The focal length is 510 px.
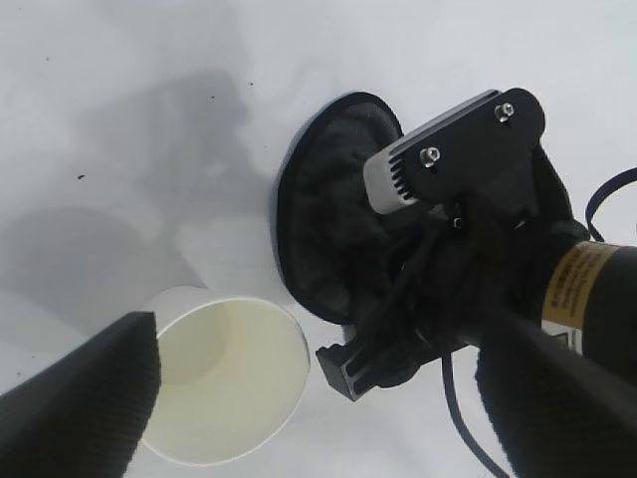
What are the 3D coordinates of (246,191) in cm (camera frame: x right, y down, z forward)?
(-4.3, -1.9, 28.3)

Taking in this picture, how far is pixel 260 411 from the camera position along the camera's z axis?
225 mm

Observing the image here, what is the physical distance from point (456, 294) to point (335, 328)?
5.10 inches

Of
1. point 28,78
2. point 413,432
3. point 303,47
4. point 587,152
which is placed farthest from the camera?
point 587,152

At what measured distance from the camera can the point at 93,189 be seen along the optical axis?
0.805 ft

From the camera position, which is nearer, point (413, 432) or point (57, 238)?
point (57, 238)

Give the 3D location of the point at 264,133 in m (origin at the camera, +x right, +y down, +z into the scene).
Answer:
(-0.034, -0.051, 0.286)

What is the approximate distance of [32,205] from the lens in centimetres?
23.3

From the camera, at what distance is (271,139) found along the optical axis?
0.288 m

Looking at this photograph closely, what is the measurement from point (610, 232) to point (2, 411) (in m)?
0.457

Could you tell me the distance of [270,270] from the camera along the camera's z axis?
0.292m

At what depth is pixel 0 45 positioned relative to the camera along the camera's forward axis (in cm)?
22.5

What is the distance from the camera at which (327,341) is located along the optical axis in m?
0.313

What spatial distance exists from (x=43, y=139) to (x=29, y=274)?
0.061 meters

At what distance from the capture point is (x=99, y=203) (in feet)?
0.810

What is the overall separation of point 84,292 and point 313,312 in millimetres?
123

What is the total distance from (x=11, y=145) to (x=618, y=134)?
1.434 ft

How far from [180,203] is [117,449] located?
0.176m

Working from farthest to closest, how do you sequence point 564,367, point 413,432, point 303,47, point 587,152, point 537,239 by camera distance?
point 587,152 → point 413,432 → point 303,47 → point 537,239 → point 564,367

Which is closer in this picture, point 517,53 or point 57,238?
point 57,238

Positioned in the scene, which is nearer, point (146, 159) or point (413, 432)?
point (146, 159)

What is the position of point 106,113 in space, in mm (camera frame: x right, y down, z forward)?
(-104, -54, 246)

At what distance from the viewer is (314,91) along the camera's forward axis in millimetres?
300
